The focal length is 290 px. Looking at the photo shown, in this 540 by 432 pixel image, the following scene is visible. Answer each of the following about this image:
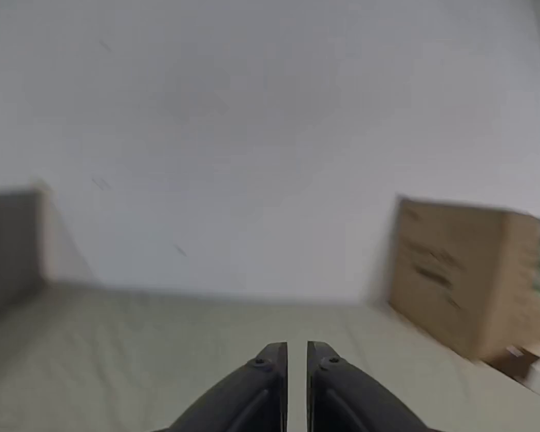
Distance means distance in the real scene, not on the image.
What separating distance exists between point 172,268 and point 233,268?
243 mm

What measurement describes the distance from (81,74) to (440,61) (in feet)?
5.383

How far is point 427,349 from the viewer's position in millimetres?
791

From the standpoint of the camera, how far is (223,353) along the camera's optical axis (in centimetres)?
69.6

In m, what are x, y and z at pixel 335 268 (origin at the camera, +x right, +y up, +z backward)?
(0.278, -0.226, -1.213)

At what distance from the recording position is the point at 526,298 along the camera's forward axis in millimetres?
695

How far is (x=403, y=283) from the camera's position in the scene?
1.180 metres

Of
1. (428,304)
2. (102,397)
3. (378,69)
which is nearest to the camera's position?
(102,397)

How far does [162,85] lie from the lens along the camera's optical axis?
101.5 centimetres

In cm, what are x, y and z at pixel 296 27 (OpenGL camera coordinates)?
(9.5, 78.9, -106.4)

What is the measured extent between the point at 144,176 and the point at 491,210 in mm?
1220

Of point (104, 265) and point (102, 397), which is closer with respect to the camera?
point (102, 397)

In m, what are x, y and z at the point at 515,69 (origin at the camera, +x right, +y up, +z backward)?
(1.524, 0.959, -1.256)

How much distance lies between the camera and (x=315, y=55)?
109.4cm

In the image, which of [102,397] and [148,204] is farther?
[148,204]

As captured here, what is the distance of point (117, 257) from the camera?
41.90 inches

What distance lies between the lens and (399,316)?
3.487ft

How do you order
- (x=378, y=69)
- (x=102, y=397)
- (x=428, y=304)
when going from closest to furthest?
(x=102, y=397), (x=428, y=304), (x=378, y=69)

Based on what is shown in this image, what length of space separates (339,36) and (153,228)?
3.649ft

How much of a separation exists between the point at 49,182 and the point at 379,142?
1405 millimetres

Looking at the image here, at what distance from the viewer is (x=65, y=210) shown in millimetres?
1008

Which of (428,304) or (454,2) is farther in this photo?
(454,2)

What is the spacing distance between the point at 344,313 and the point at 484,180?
3.506 ft
